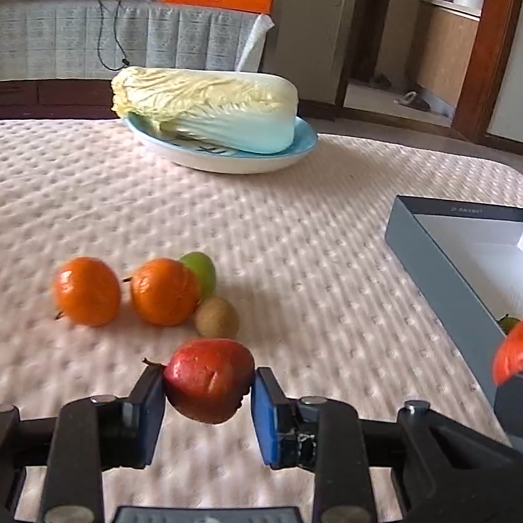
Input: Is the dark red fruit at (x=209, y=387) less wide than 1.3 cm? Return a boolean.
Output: False
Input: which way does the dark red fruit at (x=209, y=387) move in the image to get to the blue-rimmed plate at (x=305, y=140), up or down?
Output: Up.
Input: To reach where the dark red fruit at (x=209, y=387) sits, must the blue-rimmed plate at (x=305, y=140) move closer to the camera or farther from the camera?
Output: Closer.
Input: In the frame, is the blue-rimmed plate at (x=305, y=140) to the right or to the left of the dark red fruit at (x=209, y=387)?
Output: Right.
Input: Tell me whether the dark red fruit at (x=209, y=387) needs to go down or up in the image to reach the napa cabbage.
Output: Up.
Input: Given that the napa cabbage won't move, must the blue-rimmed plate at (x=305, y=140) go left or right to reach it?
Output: Left.
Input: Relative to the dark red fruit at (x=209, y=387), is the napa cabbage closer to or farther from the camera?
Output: Farther.
